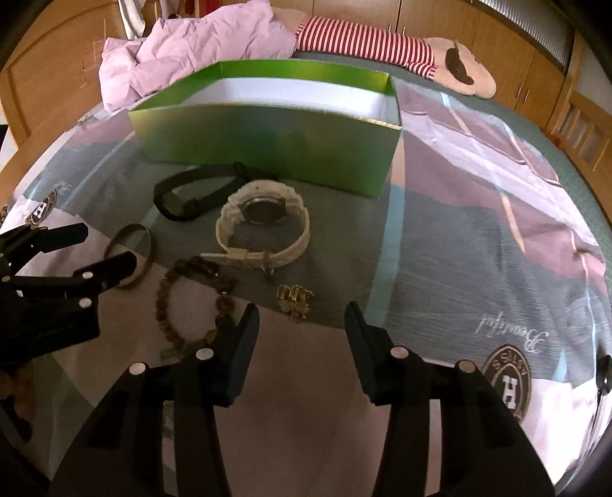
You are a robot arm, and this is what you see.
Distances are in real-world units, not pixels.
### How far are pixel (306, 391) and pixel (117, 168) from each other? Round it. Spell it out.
Thirty-three centimetres

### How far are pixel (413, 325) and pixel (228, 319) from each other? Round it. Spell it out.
Twelve centimetres

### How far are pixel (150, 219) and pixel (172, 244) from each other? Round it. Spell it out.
Four centimetres

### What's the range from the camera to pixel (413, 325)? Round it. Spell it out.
Fourteen centimetres

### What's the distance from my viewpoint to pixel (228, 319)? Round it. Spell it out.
Fourteen centimetres

